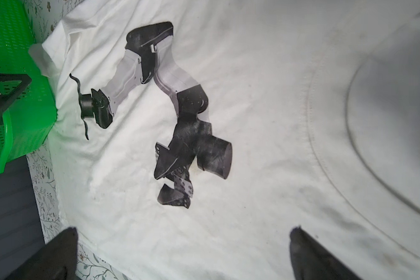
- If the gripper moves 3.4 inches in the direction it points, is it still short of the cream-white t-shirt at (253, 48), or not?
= yes
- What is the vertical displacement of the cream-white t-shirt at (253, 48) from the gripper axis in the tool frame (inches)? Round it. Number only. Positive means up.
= 2
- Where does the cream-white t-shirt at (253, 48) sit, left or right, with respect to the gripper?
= right
